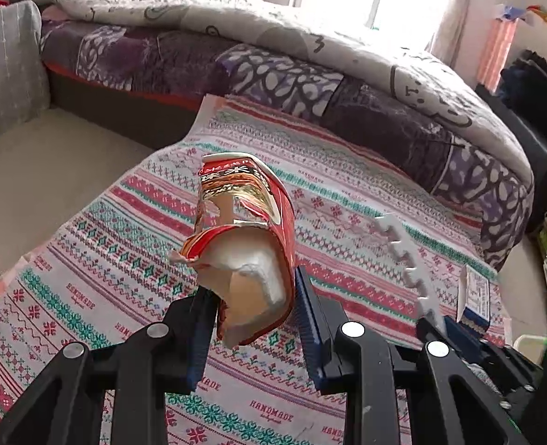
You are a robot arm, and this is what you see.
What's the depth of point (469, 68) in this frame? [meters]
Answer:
1.721
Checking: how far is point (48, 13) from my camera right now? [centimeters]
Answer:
71.7
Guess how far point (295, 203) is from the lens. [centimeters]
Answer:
37.8
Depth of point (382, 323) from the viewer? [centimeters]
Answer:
29.1
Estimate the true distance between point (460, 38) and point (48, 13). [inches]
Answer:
109.1
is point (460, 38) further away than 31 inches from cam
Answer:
Yep
